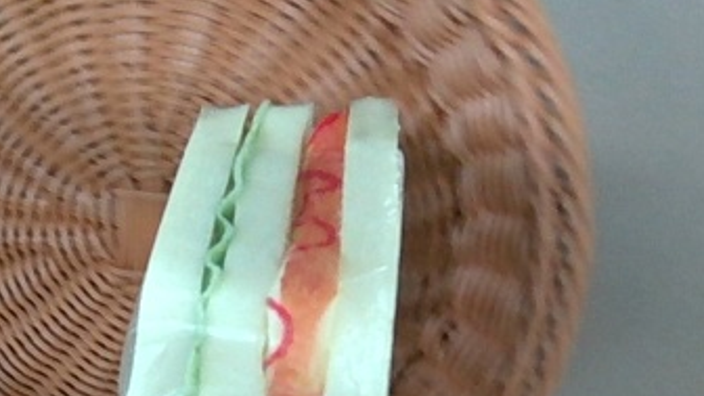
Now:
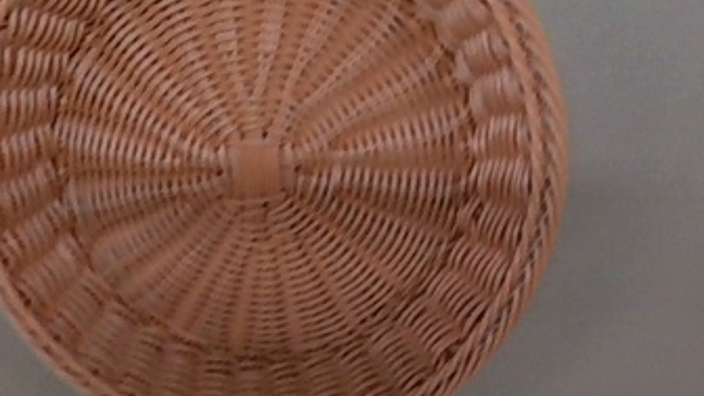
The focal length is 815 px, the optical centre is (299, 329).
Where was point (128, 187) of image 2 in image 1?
out of view
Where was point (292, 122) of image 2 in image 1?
hidden
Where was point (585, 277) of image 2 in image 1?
out of view
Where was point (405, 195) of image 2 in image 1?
hidden
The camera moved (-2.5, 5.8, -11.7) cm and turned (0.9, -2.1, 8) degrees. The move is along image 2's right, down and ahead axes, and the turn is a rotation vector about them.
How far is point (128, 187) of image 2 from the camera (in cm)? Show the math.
Same point in image 1: out of view, so can't triangulate
Depth ~ 43.5 cm
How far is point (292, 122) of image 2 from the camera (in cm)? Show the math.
Same point in image 1: hidden, so can't triangulate
Depth ~ 41.6 cm
